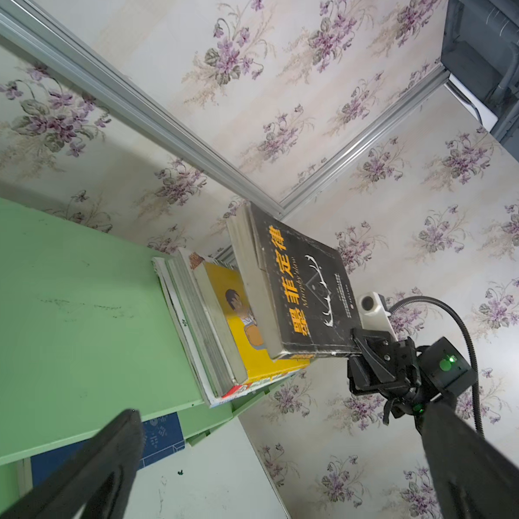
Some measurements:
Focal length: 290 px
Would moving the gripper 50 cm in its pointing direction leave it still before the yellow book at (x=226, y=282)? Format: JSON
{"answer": false}
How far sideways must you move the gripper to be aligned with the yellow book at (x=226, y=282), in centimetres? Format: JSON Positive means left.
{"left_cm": 7.9}
